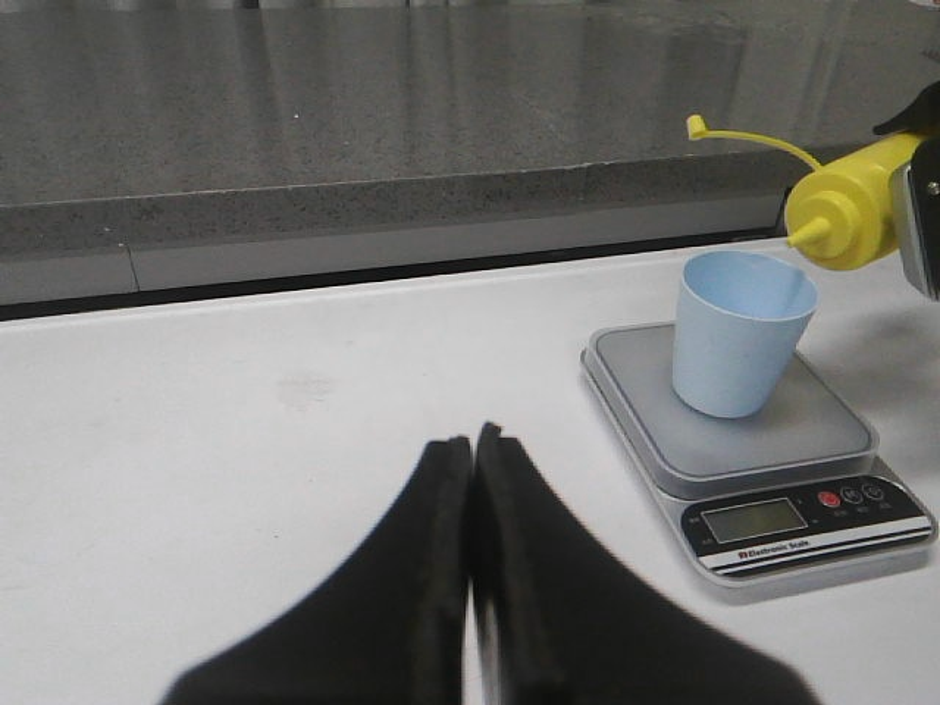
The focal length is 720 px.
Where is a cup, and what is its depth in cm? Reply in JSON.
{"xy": [771, 294], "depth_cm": 43.8}
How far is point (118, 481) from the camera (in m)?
0.438
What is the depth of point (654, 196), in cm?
64.4
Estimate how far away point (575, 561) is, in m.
0.080
